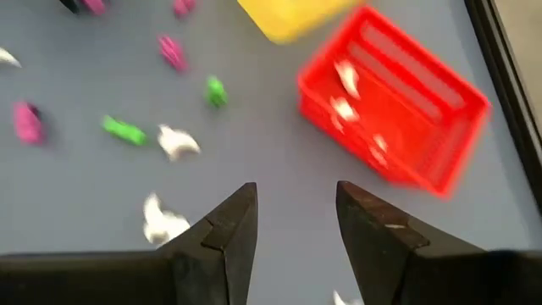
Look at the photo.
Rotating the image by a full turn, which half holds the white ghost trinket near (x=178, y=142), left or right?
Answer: left
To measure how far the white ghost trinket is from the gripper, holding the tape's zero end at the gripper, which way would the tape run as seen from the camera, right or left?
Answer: left
